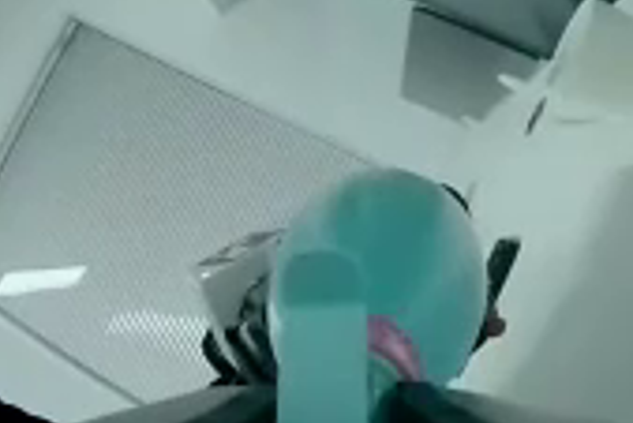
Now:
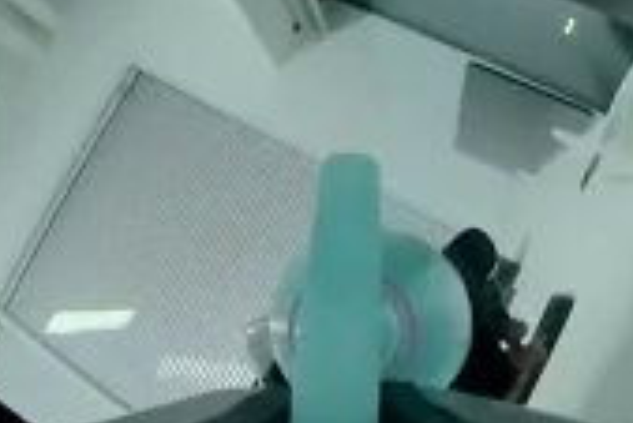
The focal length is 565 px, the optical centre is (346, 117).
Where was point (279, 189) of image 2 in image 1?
[225, 140]
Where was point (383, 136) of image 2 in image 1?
[330, 84]
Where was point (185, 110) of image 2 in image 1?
[127, 61]
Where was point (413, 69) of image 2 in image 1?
[358, 15]
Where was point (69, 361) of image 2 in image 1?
[21, 322]
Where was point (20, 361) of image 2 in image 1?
out of view
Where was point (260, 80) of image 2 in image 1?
[203, 29]
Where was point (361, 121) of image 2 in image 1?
[306, 69]
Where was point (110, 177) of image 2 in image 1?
[53, 132]
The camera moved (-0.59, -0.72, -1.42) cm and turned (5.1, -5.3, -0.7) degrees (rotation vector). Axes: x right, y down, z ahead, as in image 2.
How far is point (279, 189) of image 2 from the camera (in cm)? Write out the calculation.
In image 1: (225, 140)
Lens distortion: small
Corrected for the turn = (225, 140) rotated by (-5.1, 5.3, 0.7) degrees = (278, 189)
Shift in x = 278 - 279 = -1 px, too small to triangulate
Depth ≈ 199.2 cm
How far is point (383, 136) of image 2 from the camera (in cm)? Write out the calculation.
In image 1: (330, 84)
Lens distortion: small
Corrected for the turn = (330, 84) rotated by (-5.1, 5.3, 0.7) degrees = (382, 134)
Shift in y = 134 - 136 = -2 px, too small to triangulate
Depth ≈ 200.7 cm
